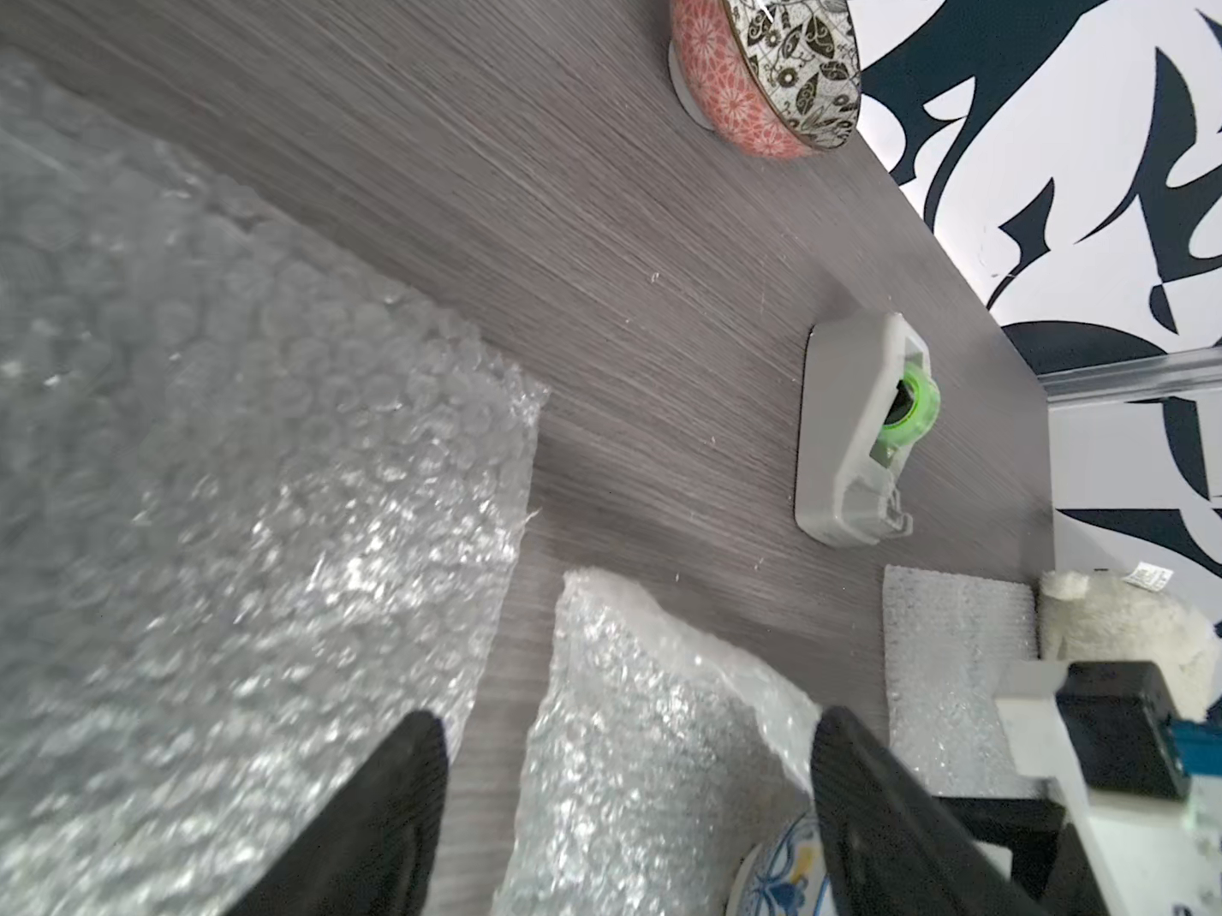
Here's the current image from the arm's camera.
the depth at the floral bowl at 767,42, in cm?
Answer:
Roughly 30.2 cm
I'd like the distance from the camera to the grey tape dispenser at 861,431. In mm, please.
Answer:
Roughly 296 mm
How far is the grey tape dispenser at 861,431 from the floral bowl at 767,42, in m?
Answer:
Roughly 0.197 m
